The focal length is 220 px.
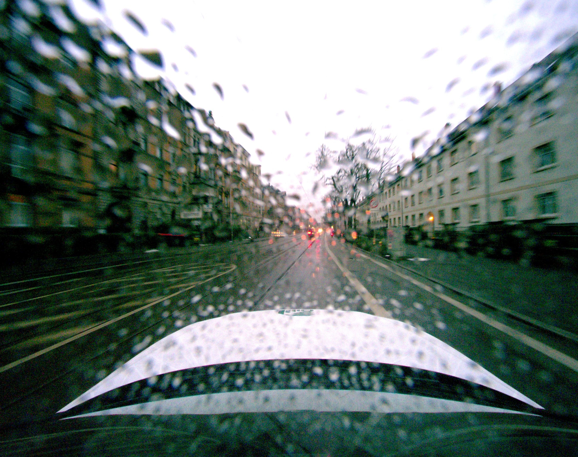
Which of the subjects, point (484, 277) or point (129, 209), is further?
point (129, 209)

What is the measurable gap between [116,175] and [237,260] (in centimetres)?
1972

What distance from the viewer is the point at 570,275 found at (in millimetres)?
5948

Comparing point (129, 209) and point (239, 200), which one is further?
point (239, 200)

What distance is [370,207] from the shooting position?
1515cm

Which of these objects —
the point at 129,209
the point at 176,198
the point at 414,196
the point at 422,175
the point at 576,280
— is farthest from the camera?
the point at 414,196

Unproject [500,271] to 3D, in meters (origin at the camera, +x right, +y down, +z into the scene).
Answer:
(6.68, 1.40, 6.95)

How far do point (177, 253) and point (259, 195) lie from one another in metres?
47.6

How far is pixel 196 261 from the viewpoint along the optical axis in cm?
1072

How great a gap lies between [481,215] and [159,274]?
945 inches

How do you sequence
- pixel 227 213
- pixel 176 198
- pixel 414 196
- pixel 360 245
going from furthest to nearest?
1. pixel 227 213
2. pixel 414 196
3. pixel 176 198
4. pixel 360 245

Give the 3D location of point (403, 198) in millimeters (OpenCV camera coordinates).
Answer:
(19080, -4903, 37349)

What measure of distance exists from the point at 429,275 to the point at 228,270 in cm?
705

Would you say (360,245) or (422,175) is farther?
(422,175)

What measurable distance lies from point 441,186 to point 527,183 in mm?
11354

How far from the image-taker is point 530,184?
1426 centimetres

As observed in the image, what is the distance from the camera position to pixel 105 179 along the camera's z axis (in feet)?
60.2

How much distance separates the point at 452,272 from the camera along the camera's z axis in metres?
7.10

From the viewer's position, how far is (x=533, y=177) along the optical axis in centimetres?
1402

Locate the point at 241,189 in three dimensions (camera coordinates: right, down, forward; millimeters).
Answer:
(-11772, -8511, 49794)

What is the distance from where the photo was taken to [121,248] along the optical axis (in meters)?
14.0

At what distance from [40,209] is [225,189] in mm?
27620

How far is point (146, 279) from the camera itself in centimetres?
695
